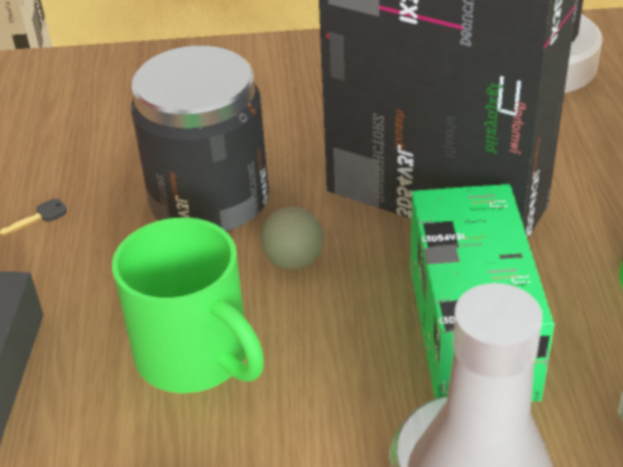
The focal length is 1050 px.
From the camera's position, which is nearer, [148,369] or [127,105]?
[148,369]

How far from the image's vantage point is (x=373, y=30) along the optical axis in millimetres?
673

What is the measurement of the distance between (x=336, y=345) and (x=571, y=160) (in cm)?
25.9

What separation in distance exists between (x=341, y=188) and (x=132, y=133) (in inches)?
7.47

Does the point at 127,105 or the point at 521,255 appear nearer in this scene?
the point at 521,255

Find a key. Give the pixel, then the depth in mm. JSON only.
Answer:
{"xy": [43, 213], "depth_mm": 774}

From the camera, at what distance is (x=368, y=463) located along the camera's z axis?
59.8cm

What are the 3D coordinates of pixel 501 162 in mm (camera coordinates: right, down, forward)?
(123, -47, 684)

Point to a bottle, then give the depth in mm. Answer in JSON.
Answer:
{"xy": [483, 443], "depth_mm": 387}

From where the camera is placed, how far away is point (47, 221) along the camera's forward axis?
772mm

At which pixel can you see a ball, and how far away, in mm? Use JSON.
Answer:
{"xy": [292, 237], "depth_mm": 694}

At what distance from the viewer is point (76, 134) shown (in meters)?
0.854

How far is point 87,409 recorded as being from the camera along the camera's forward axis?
638 mm

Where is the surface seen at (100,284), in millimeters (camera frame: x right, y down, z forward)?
(-144, 35, 720)

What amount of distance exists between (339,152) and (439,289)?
0.181 meters

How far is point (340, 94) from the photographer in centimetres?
71.9

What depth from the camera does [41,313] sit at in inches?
27.30

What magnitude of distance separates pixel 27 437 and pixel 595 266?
0.385 metres

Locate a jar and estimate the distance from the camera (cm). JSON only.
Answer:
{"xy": [201, 136], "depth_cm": 69.2}

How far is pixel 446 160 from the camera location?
70.7 cm
